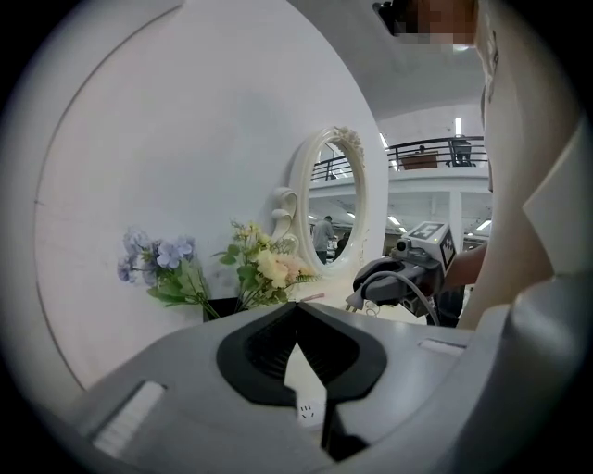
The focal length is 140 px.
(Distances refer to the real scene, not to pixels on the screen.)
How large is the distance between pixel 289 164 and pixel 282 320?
1.536 feet

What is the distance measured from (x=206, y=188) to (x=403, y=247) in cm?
44.7

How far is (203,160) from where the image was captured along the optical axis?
0.921 feet

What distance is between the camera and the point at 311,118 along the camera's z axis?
48.9 cm

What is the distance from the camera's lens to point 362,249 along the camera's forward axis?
0.801 meters

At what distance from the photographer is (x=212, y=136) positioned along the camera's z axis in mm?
283

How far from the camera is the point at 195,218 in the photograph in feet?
0.942

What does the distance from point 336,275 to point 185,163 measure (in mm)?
677

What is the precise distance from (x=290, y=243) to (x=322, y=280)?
24.1 centimetres

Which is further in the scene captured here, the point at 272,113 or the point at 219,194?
the point at 272,113

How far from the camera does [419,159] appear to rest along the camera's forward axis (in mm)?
2637

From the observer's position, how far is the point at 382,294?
0.549 feet

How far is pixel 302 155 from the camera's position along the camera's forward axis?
0.429 meters

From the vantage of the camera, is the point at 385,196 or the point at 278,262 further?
the point at 385,196

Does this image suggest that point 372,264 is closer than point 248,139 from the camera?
Yes

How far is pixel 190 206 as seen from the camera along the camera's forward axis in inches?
10.87

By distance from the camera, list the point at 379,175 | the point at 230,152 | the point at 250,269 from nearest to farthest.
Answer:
the point at 250,269
the point at 230,152
the point at 379,175

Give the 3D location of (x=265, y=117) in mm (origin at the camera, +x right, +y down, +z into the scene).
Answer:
(-106, -384, 366)

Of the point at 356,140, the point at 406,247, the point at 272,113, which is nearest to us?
the point at 406,247

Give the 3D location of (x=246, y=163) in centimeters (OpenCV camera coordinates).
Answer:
(-14.5, -20.1, 35.2)

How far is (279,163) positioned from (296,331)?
451mm

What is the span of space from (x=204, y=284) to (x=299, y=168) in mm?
412

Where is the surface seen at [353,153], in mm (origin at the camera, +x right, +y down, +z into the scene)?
(292, -433, 644)
